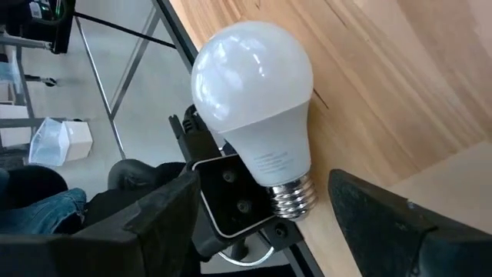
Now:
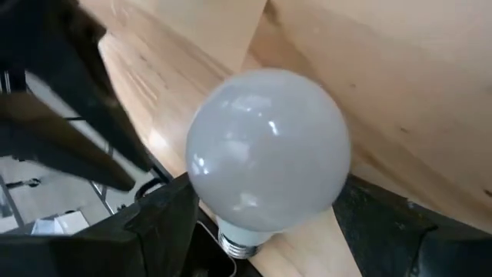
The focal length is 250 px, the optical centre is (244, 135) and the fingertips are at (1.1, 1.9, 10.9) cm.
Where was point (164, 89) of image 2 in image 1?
[255, 7]
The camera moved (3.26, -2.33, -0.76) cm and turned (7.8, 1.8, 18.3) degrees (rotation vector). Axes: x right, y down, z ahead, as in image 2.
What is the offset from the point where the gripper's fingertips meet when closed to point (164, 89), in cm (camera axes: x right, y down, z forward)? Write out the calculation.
Match in image 1: (255, 7)
Lens distortion: small
Without the rotation = (255, 7) rotated by (-7.8, -1.8, -18.3) degrees = (214, 51)
Disparity in x = 214 - 164 = 50 px
Pixels from centre = 214 - 244 = -30 px
Depth = (focal length * move right - pixels from centre * move ahead) / disparity = (250 * 3.26 - (-30) * (-0.76)) / 50 = (815 - 22.8) / 50 = 792.2 / 50 = 15.8 cm
Right of the camera = (x - centre x) * depth / focal length = (164 - 244) * 15.8 / 250 = -5.1 cm
Down from the camera = (y - centre y) * depth / focal length = (89 - 135) * 15.8 / 250 = -2.9 cm
Offset = (right, down, depth) - fingertips = (-5.1, -2.9, 15.8) - (1.1, 1.9, 10.9) = (-6.2, -4.8, 4.9) cm
Between the fingers? no
